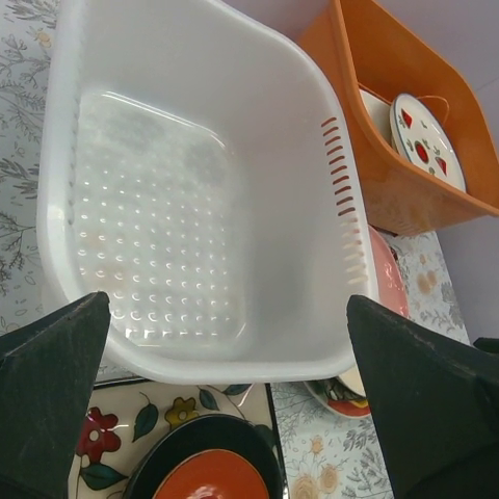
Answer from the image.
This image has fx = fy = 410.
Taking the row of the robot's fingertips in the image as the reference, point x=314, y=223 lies above it.
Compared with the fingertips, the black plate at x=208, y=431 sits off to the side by 1.8 cm left.
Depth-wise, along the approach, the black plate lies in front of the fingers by 2.0 cm.
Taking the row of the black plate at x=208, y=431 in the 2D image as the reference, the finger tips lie above it.
